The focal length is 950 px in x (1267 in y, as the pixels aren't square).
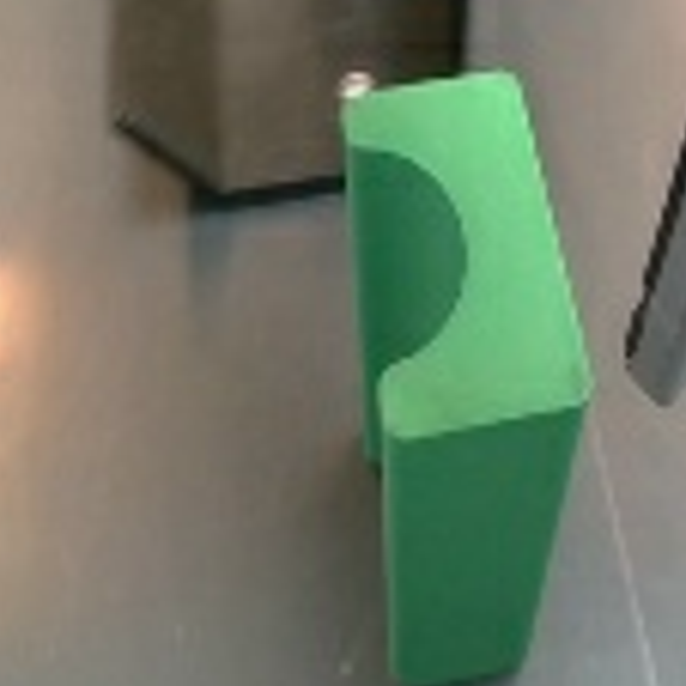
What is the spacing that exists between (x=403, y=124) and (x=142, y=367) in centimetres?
12.8

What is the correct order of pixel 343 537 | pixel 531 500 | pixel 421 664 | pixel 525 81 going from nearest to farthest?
pixel 531 500 < pixel 421 664 < pixel 343 537 < pixel 525 81

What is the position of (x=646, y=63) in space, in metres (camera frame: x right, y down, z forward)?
(0.107, -0.074, 0.327)

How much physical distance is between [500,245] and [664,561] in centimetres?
11.3

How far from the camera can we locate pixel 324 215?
0.999 ft

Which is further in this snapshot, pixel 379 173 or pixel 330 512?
pixel 330 512

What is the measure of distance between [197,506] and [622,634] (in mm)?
116

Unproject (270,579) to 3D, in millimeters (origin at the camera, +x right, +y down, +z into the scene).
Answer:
(-19, 47, 255)

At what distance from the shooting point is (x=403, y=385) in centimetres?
16.0

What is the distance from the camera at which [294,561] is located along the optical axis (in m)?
0.26

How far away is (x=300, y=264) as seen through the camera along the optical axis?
297 mm

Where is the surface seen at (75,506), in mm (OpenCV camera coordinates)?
(-73, 34, 266)

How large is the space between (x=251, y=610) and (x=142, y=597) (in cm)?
2.9

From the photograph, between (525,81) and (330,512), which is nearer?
(330,512)

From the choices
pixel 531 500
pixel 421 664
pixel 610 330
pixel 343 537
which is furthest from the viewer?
pixel 610 330

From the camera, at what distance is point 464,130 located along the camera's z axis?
183 millimetres

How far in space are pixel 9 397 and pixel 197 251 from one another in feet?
0.21

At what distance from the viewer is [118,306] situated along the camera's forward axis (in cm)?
29.4

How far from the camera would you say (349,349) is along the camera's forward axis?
0.929 ft

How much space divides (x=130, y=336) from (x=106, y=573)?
57 mm

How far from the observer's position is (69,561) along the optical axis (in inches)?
10.20

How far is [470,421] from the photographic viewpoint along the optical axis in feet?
0.51

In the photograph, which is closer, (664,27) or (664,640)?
(664,640)
